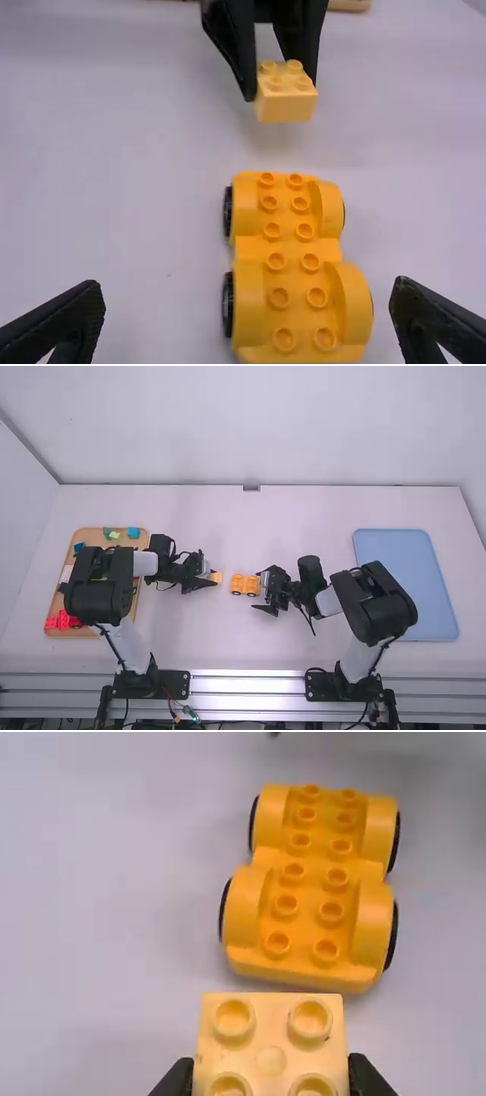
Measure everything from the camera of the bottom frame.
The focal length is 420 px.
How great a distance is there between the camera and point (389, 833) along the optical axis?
16.1 centimetres

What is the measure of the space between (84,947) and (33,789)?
0.113 m

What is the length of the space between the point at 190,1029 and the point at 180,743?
17.7cm

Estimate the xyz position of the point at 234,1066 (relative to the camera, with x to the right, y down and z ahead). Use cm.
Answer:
(-0.2, 3.2, 8.7)

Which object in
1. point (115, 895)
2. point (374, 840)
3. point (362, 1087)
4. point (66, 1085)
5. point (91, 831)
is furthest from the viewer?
point (91, 831)

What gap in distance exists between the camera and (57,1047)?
0.481ft

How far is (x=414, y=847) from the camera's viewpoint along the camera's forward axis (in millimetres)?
192

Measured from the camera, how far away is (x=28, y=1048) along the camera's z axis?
147mm

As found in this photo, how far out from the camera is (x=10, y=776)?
9.48 inches

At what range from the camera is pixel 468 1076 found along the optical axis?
0.131 m

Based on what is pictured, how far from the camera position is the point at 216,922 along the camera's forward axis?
0.174 metres

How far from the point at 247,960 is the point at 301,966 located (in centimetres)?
1.8

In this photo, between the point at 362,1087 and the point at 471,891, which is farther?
the point at 471,891

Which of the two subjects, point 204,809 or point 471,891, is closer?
point 471,891

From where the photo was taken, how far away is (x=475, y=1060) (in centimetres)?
13.4

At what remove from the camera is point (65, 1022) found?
0.498 feet

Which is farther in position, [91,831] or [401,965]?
[91,831]

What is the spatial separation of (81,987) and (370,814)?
0.425 ft

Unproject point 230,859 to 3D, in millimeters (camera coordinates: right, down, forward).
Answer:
(-6, -25, 195)

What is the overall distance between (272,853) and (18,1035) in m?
0.114

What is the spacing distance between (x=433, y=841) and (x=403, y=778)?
4.8 centimetres

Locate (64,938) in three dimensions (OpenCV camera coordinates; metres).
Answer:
(-0.072, 0.010, 0.174)

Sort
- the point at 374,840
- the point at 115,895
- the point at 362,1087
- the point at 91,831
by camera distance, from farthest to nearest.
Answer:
the point at 91,831 → the point at 115,895 → the point at 374,840 → the point at 362,1087
